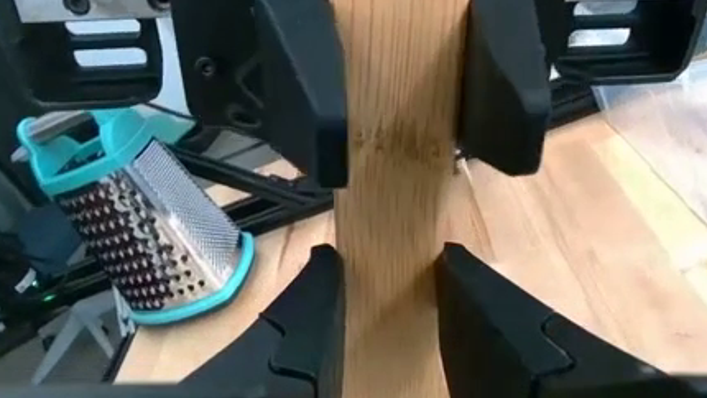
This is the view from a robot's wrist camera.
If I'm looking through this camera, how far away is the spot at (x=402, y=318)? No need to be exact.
Approximately 10 centimeters
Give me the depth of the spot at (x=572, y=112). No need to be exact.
Approximately 59 centimeters
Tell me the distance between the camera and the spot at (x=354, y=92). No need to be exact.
Approximately 9 centimeters
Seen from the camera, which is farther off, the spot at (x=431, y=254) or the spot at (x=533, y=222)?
The spot at (x=533, y=222)
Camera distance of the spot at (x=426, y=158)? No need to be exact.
Approximately 9 centimeters
